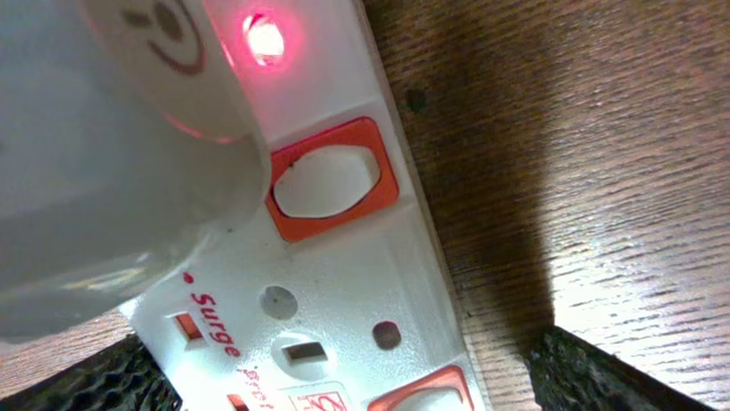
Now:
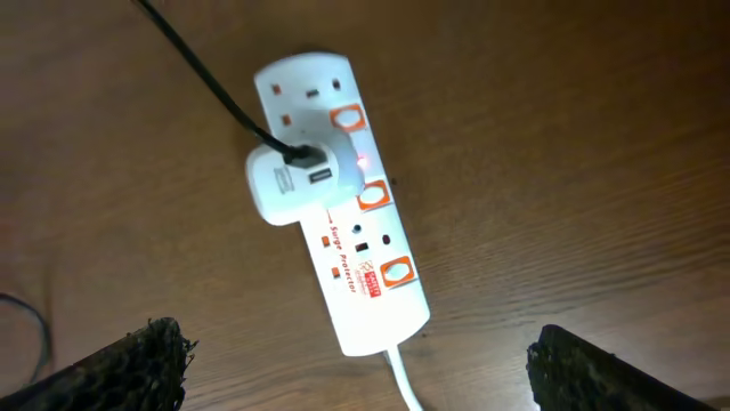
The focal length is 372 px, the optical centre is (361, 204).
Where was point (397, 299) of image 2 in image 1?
out of view
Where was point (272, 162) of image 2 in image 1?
out of view
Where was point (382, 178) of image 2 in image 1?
[366, 104]
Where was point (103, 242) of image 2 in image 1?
out of view
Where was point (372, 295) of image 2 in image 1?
out of view
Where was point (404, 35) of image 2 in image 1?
out of view
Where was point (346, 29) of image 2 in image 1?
out of view
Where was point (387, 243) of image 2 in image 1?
[389, 346]
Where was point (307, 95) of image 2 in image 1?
out of view
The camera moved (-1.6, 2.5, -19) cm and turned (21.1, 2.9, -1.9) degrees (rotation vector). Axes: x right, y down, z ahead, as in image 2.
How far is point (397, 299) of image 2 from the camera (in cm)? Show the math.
Match in image 1: out of view, so can't triangulate
Depth ~ 24.6 cm
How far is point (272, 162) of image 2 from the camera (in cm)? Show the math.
Match in image 1: out of view, so can't triangulate
Depth ~ 21.8 cm
